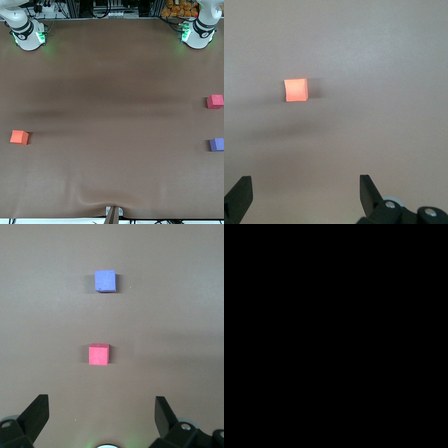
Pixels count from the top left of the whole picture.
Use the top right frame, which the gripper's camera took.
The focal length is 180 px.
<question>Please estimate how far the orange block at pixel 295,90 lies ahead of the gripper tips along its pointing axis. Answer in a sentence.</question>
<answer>For the fingertips to be even with the orange block at pixel 295,90, the arm must advance 38.3 centimetres.</answer>
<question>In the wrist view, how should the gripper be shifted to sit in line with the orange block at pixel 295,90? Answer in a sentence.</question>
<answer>Relative to where the gripper currently aims, the orange block at pixel 295,90 lies 5.0 centimetres to the left and 7.7 centimetres up.</answer>
